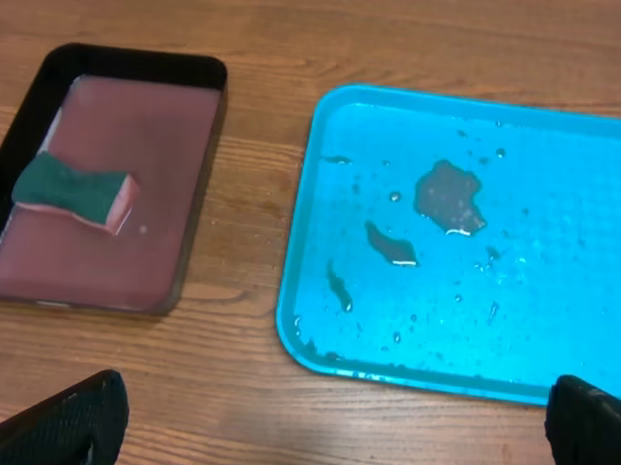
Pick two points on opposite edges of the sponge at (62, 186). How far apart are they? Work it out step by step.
Physical size: about 9.7 cm
Endpoints: (21, 174), (131, 206)
Apparent size = sqrt((131 - 21)^2 + (206 - 174)^2) = 115 px
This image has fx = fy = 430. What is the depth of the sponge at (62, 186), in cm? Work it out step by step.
Distance from the camera = focal length * physical size / apparent size = 430 * 9.7 / 115 = 36.3 cm
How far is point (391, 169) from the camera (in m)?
0.436
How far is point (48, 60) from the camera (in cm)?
42.5
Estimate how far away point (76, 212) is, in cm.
37.5
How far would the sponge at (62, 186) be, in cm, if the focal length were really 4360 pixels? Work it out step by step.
Distance from the camera = focal length * physical size / apparent size = 4360 * 9.7 / 115 = 367.8 cm
